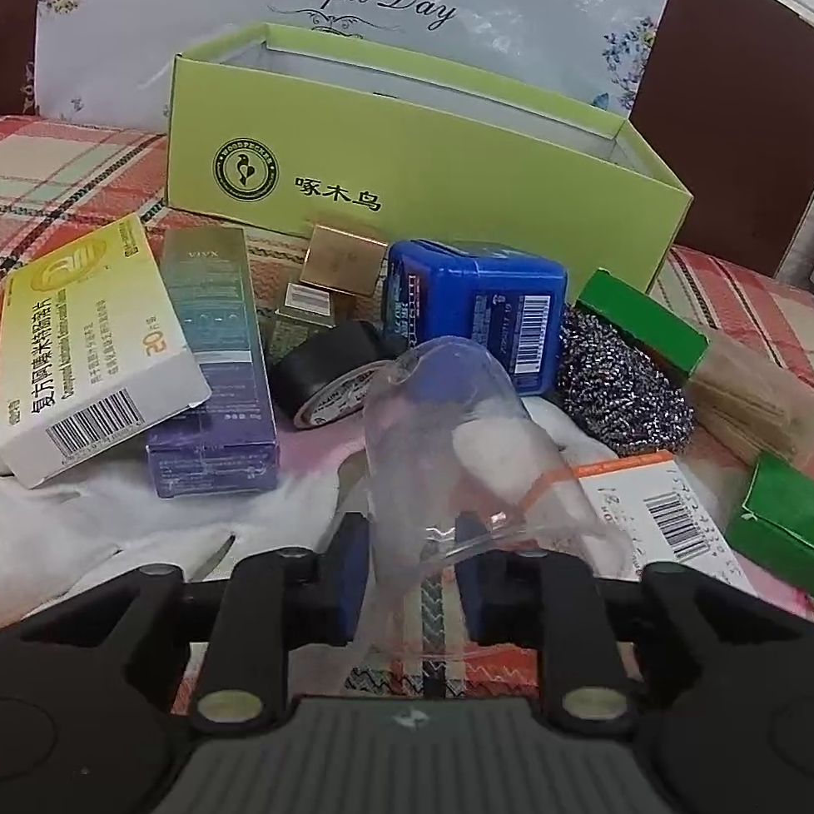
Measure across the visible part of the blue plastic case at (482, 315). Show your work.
Real size ≈ 6.9 cm
Edges: (384, 303), (559, 325)
Size in pixels = √((559 - 384)² + (325 - 303)²) = 176 px
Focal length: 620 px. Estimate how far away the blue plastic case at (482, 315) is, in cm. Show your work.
Distance from the camera = focal length · real size / size in pixels = 620 · 6.9 / 176 = 24.3 cm
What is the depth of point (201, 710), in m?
0.058
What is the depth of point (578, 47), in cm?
40.8
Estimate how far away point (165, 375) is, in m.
0.163
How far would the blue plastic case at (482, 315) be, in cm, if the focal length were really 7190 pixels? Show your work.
Distance from the camera = focal length · real size / size in pixels = 7190 · 6.9 / 176 = 281.9 cm
